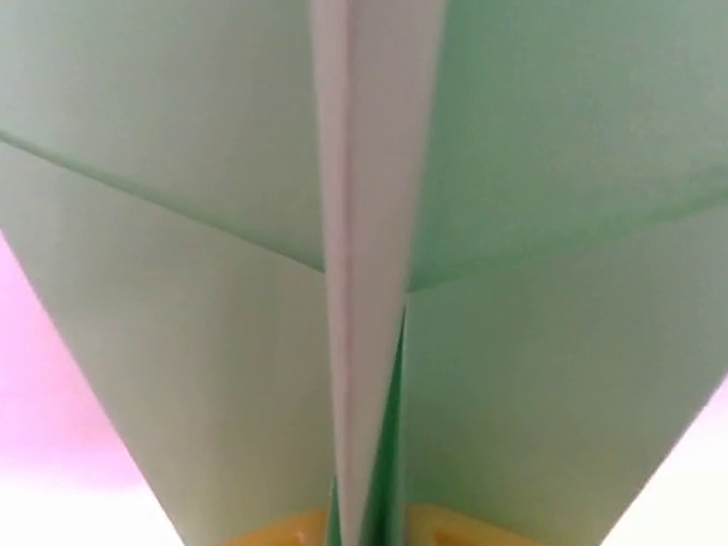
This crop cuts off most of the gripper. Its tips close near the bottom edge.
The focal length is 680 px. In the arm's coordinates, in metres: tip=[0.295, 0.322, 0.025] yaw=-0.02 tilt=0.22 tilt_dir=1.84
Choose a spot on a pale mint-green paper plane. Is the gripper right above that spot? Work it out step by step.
Pale mint-green paper plane: at (536, 119)
Going straight down, the gripper lands at: (368, 540)
Offset right in the picture: about 0.022 m
Offset up in the picture: about 0.055 m
Picture right, in the arm's axes = (cos(yaw), sin(yaw)) = (cos(-0.02), sin(-0.02)) = (1.000, -0.020)
Picture up, in the arm's axes = (-sin(yaw), cos(yaw)) = (0.020, 1.000)
Move = offset right * picture right + offset up * picture up = 0.022 * (1.000, -0.020) + 0.055 * (0.020, 1.000) = (0.023, 0.055) m
Target = tip + move = (0.295, 0.322) + (0.023, 0.055) = (0.318, 0.377) m
Distance to move = sqrt(0.023^2 + 0.055^2) = 0.060 m
Lined up (within 0.02 m)? 0.060 >= 0.02, so no
